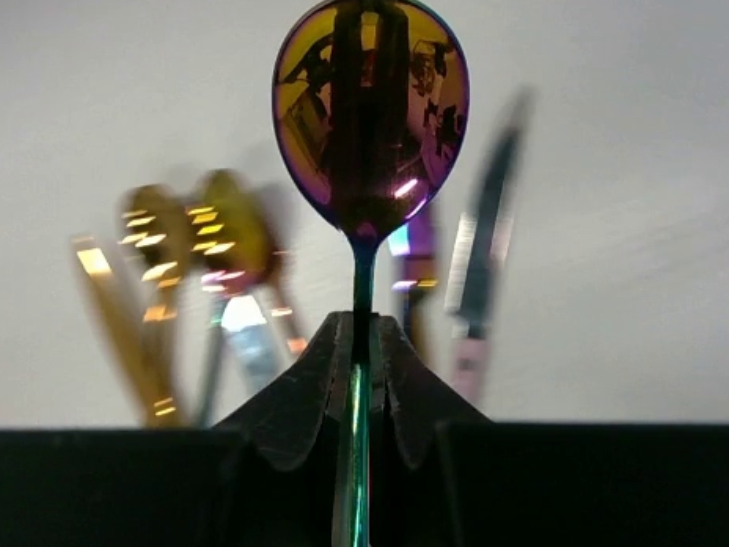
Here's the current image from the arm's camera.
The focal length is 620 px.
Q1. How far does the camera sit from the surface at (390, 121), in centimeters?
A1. 11.5 cm

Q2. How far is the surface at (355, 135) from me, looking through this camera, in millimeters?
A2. 116 mm

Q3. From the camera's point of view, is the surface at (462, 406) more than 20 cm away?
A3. no

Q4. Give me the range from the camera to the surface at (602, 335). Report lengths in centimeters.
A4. 27.3 cm

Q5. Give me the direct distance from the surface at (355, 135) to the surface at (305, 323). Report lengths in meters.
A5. 0.208 m

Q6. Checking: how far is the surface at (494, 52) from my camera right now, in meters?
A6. 0.289 m

